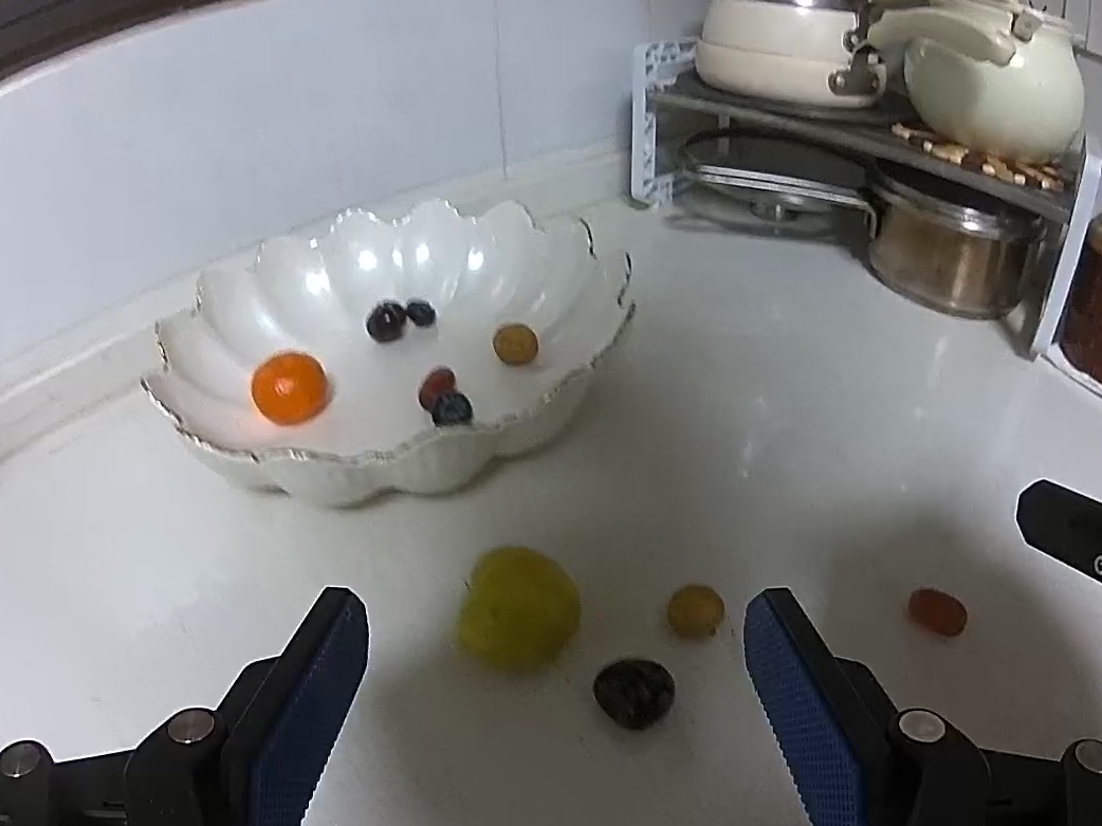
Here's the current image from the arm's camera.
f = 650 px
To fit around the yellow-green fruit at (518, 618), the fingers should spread 42 mm.
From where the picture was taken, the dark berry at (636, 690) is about 213 mm away.
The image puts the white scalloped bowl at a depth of 440 mm.
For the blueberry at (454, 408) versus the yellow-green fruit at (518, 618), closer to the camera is the yellow-green fruit.
